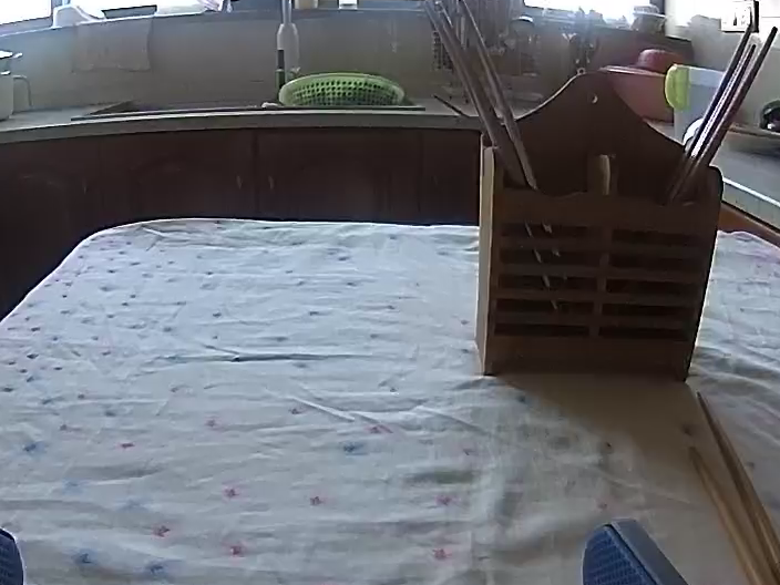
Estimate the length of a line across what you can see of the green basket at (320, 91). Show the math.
Real size ≈ 29.2 cm
Edges: (280, 90), (402, 90)
Size in the image = 402 − 280 = 122 px
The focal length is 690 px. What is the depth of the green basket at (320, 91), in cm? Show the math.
Distance = focal length × real size ÷ size in the image = 690 × 29.2 ÷ 122 = 165.1 cm
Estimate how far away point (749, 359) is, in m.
0.439
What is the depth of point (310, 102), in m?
1.548
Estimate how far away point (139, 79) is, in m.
1.919
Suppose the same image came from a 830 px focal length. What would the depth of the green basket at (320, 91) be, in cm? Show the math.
Distance = focal length × real size ÷ size in the image = 830 × 29.2 ÷ 122 = 198.7 cm
